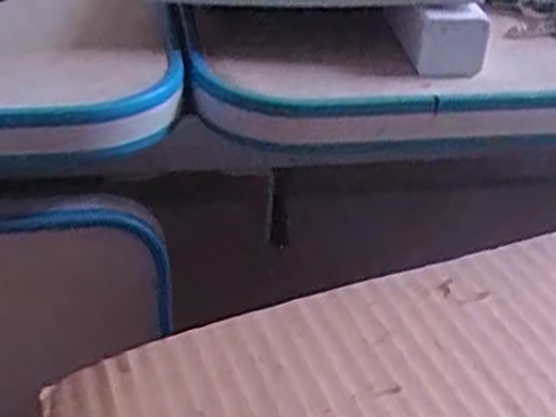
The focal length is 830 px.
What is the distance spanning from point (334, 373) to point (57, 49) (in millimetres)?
185

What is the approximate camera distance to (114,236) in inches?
13.60

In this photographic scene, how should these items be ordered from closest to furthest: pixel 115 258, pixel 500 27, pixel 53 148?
pixel 53 148, pixel 115 258, pixel 500 27

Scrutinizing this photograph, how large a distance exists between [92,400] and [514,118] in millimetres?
199

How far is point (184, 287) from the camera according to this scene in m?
0.429

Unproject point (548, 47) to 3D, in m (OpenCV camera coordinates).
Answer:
(0.127, -0.075, 0.389)

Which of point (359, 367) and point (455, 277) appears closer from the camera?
point (359, 367)

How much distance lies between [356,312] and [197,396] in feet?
0.217

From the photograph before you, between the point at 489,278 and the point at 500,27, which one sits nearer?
the point at 489,278

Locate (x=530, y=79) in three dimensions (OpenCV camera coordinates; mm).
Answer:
(108, -55, 354)

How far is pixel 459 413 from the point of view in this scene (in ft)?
0.834

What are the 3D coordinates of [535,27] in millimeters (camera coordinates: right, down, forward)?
(124, -87, 400)

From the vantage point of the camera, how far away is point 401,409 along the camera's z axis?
256 mm

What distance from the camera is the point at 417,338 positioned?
280 millimetres

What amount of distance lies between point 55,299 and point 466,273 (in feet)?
0.579

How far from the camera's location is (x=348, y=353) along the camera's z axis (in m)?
0.276

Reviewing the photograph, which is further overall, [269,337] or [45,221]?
[45,221]

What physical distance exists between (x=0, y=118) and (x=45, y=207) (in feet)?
0.162

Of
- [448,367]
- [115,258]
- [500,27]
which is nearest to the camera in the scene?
[448,367]

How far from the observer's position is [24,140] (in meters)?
0.302

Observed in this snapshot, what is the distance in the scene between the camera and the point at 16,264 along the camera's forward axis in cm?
34.2

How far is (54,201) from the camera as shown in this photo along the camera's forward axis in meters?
0.341

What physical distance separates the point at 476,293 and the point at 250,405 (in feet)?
0.316
